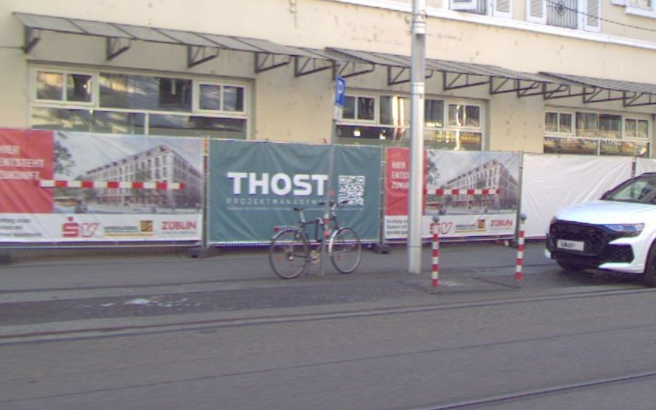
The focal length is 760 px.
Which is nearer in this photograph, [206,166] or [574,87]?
[206,166]

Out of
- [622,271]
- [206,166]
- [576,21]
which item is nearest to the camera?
[622,271]

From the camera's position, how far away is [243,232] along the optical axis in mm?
13809

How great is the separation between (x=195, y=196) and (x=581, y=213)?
6.53 m

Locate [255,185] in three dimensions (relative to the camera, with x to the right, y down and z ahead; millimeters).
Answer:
(-1297, -342, 13879)

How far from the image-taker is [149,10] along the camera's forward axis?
13.5 metres

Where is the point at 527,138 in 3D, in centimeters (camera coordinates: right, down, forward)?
(468, -149, 1758)

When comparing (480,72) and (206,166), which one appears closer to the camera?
(206,166)

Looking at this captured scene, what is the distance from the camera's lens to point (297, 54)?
1480 cm

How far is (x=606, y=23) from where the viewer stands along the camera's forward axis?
18710mm

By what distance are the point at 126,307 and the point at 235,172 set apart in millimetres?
5493

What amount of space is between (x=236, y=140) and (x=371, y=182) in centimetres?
281

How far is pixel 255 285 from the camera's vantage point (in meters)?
10.2

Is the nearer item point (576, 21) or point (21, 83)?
point (21, 83)

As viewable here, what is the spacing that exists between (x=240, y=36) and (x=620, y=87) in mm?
10170

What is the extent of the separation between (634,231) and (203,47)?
801 cm

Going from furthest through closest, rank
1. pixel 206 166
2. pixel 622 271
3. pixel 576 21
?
pixel 576 21 → pixel 206 166 → pixel 622 271

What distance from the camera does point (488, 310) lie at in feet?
28.9

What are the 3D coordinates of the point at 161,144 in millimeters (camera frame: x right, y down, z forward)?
(-2826, -1008, 13176)

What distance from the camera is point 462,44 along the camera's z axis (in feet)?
54.5

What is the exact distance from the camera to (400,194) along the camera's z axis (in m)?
15.1

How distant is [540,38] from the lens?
696 inches

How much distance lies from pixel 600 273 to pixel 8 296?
28.5ft
